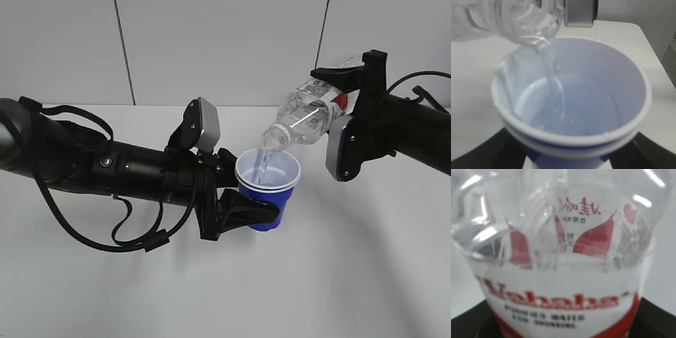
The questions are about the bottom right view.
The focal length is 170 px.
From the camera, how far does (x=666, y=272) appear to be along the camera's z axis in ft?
1.111

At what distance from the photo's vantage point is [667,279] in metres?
0.336

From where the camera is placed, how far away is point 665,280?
335 mm

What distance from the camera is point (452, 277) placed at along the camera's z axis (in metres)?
0.277

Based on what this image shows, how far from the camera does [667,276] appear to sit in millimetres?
337

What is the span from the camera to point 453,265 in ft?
0.917
